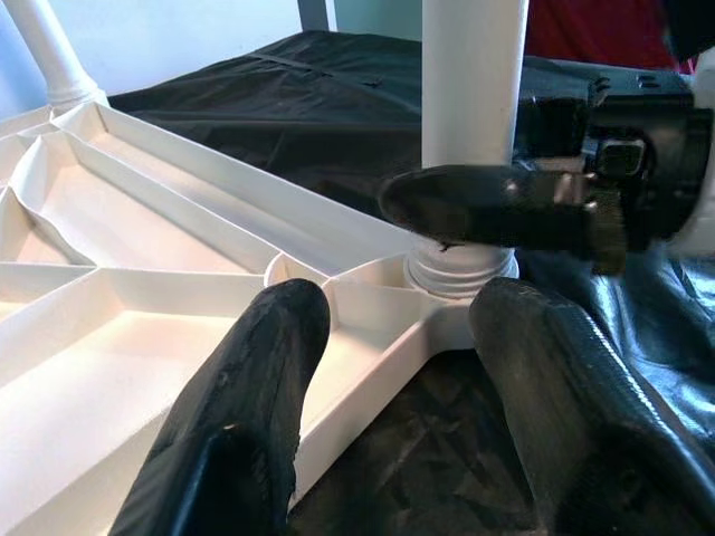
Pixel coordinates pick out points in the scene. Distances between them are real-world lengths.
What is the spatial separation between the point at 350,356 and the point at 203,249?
0.121m

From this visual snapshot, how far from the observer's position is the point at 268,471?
0.064 meters

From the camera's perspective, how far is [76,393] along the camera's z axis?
0.186 metres

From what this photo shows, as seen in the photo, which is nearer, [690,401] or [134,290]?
[690,401]

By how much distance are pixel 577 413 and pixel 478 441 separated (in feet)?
0.371

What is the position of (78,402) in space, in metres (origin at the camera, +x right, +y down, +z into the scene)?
(-0.115, 0.055, 0.183)

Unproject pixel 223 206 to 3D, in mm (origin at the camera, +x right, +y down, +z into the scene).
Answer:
(-93, -42, 304)

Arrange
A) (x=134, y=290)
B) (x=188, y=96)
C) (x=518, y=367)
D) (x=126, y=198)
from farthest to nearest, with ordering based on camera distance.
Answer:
(x=188, y=96), (x=126, y=198), (x=134, y=290), (x=518, y=367)

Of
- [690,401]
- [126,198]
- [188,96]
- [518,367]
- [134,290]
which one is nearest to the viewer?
[518,367]

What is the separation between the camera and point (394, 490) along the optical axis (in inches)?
6.04

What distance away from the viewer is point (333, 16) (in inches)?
28.69

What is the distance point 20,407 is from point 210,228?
123 mm

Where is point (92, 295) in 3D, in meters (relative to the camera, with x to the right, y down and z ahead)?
(-0.128, 0.013, 0.214)

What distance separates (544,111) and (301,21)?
631mm

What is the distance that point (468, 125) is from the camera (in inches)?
6.17

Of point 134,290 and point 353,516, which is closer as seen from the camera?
point 353,516

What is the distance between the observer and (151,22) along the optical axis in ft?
1.708

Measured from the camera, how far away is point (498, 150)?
0.532 feet

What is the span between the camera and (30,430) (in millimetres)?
175

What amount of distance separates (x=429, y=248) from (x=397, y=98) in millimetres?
288

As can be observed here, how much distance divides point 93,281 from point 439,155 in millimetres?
170

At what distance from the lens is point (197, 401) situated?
6.2 cm

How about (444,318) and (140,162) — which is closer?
(444,318)
